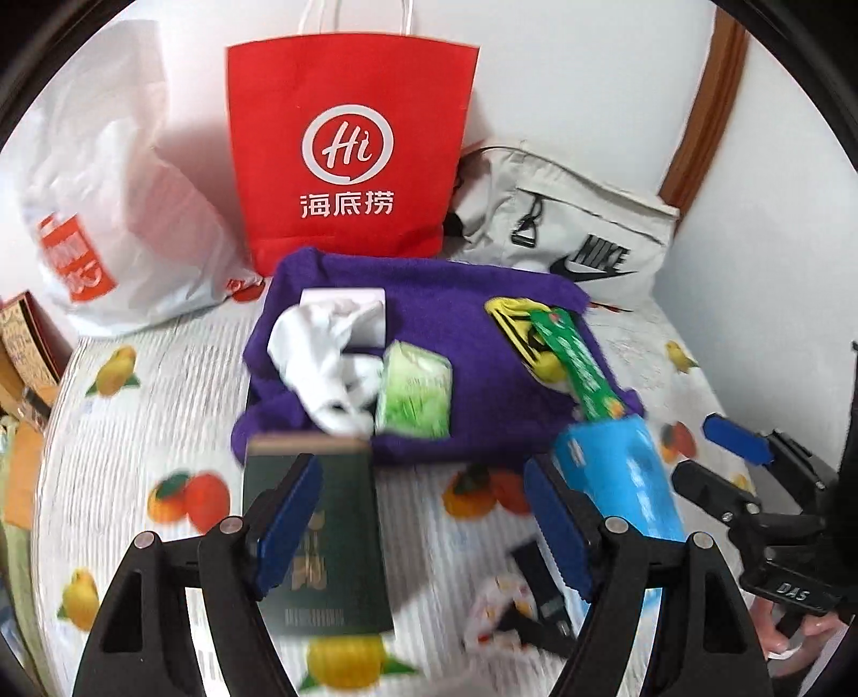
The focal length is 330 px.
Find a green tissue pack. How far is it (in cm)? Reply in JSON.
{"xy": [413, 396], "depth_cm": 24.4}
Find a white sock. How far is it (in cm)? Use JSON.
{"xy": [322, 348], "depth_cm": 23.1}
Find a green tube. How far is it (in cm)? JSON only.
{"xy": [579, 360], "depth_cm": 28.1}
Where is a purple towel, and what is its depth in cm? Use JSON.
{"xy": [429, 301], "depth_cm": 35.3}
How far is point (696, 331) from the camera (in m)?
0.498
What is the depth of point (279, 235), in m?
0.312
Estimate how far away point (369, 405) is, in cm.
24.3
